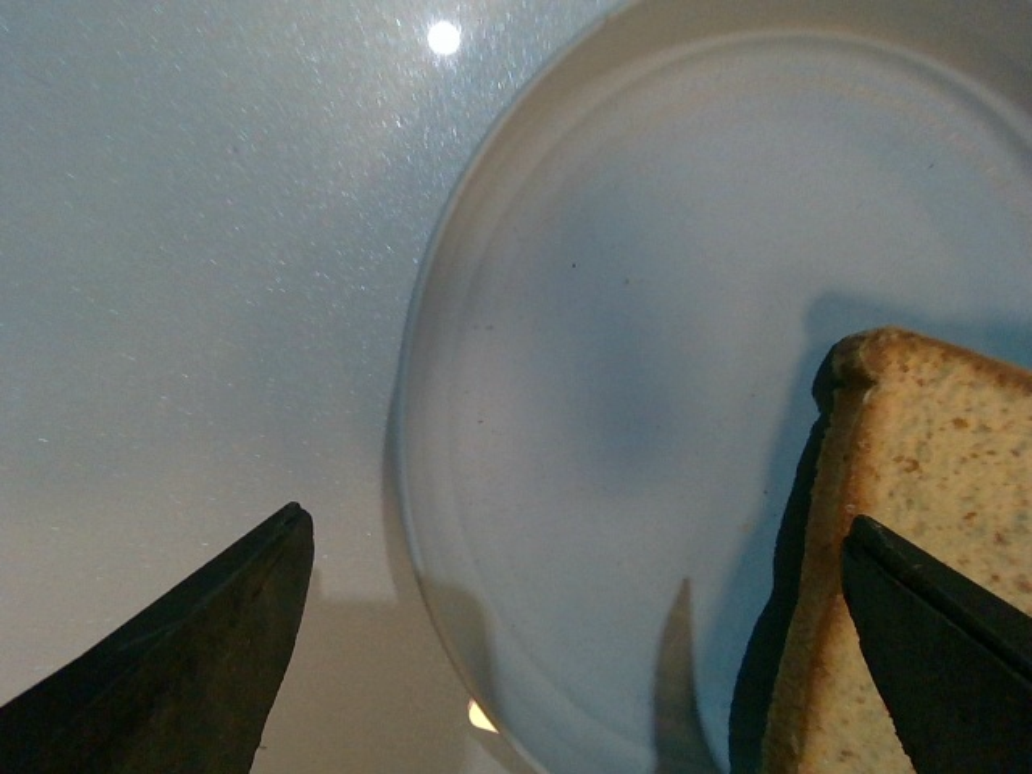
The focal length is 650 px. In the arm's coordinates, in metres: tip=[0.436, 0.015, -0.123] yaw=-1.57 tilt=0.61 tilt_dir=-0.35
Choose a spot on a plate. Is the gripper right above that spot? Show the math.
Plate: pixel (645, 323)
Going straight down, the gripper lands at: (510, 501)
Error right in the image: about 0.029 m
Error up in the image: about 0.040 m
Image right, in the arm's axes = (cos(yaw), sin(yaw)) = (cos(-1.57), sin(-1.57)) = (0.001, -1.000)
Image up, in the arm's axes = (-sin(yaw), cos(yaw)) = (1.000, 0.001)
Move = error right * image right + error up * image up = 0.029 * (0.001, -1.000) + 0.040 * (1.000, 0.001) = (0.040, -0.029) m
Goal = tip + move = (0.436, 0.015) + (0.040, -0.029) = (0.476, -0.014) m
Distance to move = sqrt(0.040^2 + (-0.029)^2) = 0.049 m
Lined up (within 0.02 m)? 0.049 >= 0.02, so no
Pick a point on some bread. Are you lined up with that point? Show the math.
Bread: pixel (919, 468)
Going straight down, the gripper lands at: (510, 501)
Error right in the image: about 0.079 m
Error up in the image: about 0.009 m
Image right, in the arm's axes = (cos(yaw), sin(yaw)) = (cos(-1.57), sin(-1.57)) = (0.001, -1.000)
Image up, in the arm's axes = (-sin(yaw), cos(yaw)) = (1.000, 0.001)
Move = error right * image right + error up * image up = 0.079 * (0.001, -1.000) + 0.009 * (1.000, 0.001) = (0.009, -0.079) m
Goal = tip + move = (0.436, 0.015) + (0.009, -0.079) = (0.445, -0.064) m
Distance to move = sqrt(0.009^2 + (-0.079)^2) = 0.080 m
Lined up (within 0.02 m)? 0.080 >= 0.02, so no
